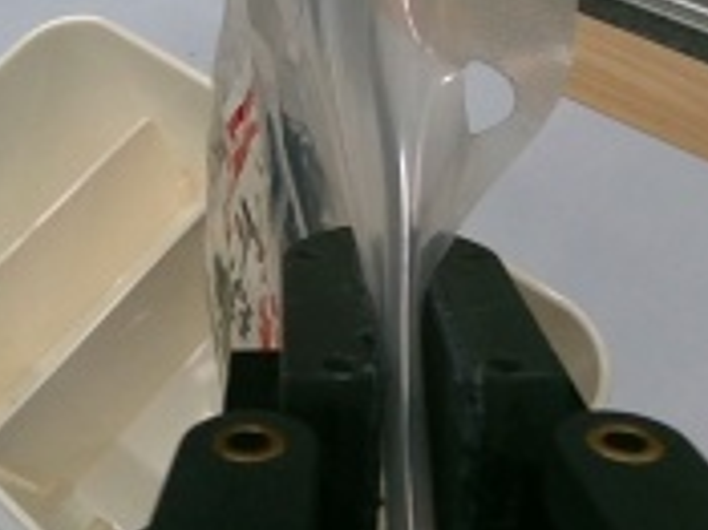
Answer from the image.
What depth would a depth sensor at the camera report for the surface at x=82, y=527? Measure in centimeters. Return JSON.

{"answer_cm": 30.2}

Could you estimate how far the surface at x=30, y=10 is from the camera? Measure in centimeters. Return JSON.

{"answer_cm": 44.3}

Estimate the real-world distance between the surface at x=30, y=10 and the surface at x=22, y=410. Measure in centimeters. Return JSON.

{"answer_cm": 25.5}

